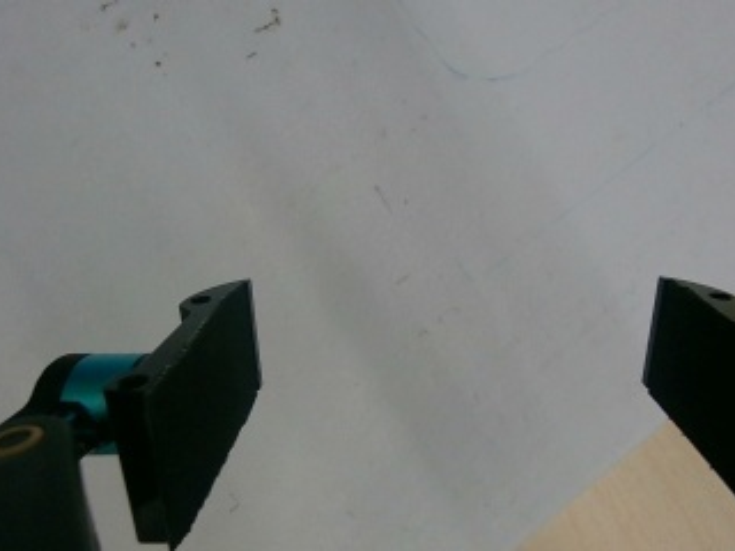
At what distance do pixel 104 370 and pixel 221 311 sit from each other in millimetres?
20

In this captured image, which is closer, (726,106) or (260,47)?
(260,47)

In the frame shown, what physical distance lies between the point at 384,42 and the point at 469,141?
0.063m

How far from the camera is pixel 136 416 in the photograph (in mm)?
63

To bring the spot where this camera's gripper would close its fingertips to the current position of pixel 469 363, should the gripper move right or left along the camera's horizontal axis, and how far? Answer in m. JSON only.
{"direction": "right", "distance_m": 0.035}

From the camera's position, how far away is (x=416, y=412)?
241mm

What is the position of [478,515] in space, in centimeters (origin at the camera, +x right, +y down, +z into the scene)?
(5.5, 11.9, 24.4)

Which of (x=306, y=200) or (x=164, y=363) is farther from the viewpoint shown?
(x=306, y=200)

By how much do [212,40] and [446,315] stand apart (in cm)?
16.9

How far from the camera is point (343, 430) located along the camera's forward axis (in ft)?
0.778

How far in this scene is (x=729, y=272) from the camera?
0.262 meters

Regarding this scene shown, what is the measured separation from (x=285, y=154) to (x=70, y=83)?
0.319 feet

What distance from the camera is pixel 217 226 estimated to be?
232 mm

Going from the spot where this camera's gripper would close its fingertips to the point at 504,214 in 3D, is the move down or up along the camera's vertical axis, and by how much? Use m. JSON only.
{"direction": "up", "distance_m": 0.037}

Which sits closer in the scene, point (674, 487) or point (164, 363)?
point (164, 363)

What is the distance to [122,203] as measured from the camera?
228 millimetres

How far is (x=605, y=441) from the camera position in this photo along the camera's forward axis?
25.2 cm

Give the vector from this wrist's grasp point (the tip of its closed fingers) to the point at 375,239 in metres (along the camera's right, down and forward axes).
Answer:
(-0.012, -0.023, 0.128)

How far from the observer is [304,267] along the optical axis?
236mm

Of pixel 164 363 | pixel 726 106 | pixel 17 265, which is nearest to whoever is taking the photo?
pixel 164 363

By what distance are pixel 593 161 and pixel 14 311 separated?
0.921 ft

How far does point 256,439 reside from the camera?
0.763 feet

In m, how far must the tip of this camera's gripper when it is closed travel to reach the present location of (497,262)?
0.144

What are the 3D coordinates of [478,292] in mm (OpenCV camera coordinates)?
(56, 9, 245)

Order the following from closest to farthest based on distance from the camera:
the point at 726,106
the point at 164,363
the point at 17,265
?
the point at 164,363 → the point at 17,265 → the point at 726,106

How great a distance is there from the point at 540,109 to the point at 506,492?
0.195 meters

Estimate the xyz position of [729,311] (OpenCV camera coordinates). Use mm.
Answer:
(61, 6, 79)
